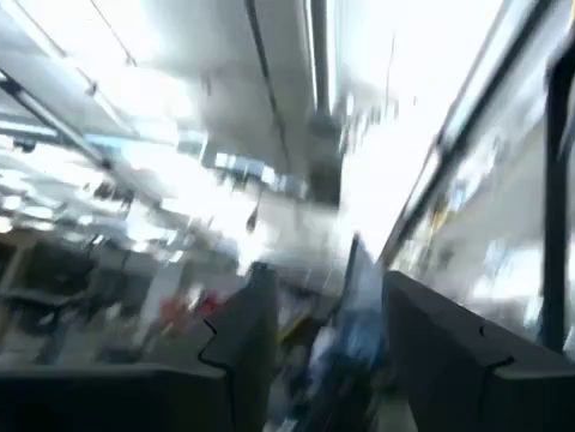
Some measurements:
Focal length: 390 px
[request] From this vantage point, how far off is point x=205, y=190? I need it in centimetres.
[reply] 496cm
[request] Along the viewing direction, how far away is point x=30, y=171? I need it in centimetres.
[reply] 478cm
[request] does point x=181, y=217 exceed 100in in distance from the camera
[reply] yes
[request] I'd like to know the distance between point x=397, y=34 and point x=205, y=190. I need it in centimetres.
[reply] 315cm
